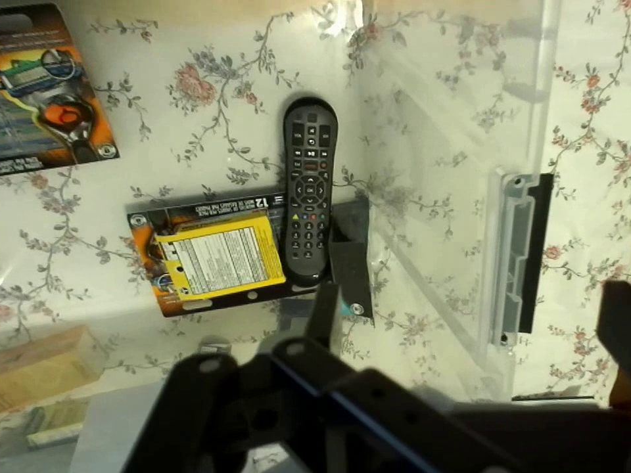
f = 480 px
The black remote lies at roughly 48.3 cm from the camera.
The blue-and-orange packet at x=24, y=92 lies at roughly 39.9 cm from the camera.
The orange-and-black packet at x=225, y=301 lies at roughly 54.3 cm from the camera.
The tan box at x=34, y=372 lies at roughly 51.2 cm from the camera.
The yellow box at x=221, y=256 lies at roughly 49.0 cm from the camera.
The estimate for the length of the black remote is 19.8 cm.
A gripper closing on the black remote needs an opening of about 4.6 cm.
